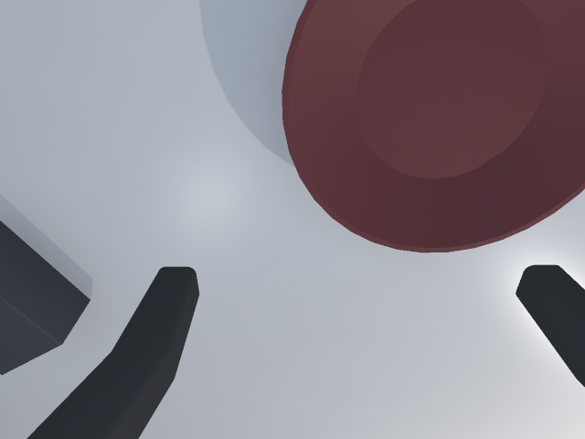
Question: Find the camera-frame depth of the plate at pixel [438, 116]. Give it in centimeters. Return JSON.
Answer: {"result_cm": 18.6}

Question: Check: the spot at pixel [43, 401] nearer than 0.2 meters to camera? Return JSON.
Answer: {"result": false}

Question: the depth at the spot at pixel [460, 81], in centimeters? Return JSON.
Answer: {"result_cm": 17.8}

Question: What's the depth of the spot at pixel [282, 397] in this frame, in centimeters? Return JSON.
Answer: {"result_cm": 29.9}

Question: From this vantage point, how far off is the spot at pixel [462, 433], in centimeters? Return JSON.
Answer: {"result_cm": 32.3}

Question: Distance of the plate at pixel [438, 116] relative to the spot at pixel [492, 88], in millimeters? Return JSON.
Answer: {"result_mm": 26}

